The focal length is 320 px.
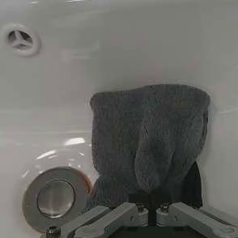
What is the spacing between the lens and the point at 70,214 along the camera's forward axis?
10.08 inches

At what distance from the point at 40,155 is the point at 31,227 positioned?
0.198 feet

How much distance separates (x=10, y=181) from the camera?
10.91 inches

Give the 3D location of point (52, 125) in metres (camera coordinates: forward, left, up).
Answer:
(0.270, 0.056, -0.006)

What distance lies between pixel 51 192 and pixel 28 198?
2.2 cm

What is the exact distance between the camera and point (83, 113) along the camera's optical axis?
0.260m

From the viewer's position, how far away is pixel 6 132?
0.912 feet

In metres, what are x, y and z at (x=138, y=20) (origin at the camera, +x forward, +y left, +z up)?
(0.205, -0.013, 0.064)

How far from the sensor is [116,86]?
0.242 meters

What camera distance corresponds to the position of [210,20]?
0.654 ft

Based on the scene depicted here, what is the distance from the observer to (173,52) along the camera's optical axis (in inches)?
8.58

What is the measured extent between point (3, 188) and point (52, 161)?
4.9cm

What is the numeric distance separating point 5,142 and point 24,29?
11.0 cm

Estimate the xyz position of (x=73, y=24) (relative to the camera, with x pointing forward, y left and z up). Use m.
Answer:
(0.212, 0.030, 0.063)

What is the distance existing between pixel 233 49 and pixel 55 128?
0.154m

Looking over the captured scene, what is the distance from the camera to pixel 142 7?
7.86 inches

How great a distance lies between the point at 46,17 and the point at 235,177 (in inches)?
7.22

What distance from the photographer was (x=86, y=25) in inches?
8.32
